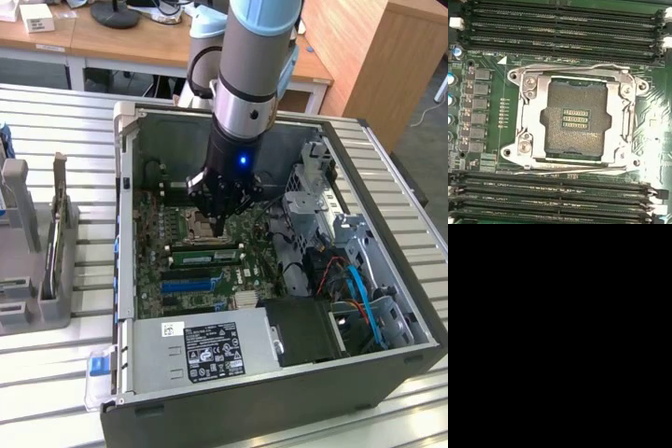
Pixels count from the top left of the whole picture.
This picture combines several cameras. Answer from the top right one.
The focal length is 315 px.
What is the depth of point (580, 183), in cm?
22.7
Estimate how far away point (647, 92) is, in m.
0.230
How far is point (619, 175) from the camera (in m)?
0.228
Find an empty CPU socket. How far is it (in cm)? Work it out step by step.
Location: (574, 121)
Opposite edges: (574, 165), (575, 67)
Apparent size = sqrt((575 - 574)^2 + (165 - 67)^2) = 98 px
Real size ≈ 7.1 cm
Depth = focal length * real size / apparent size = 315 * 7.1 / 98 = 22.8 cm
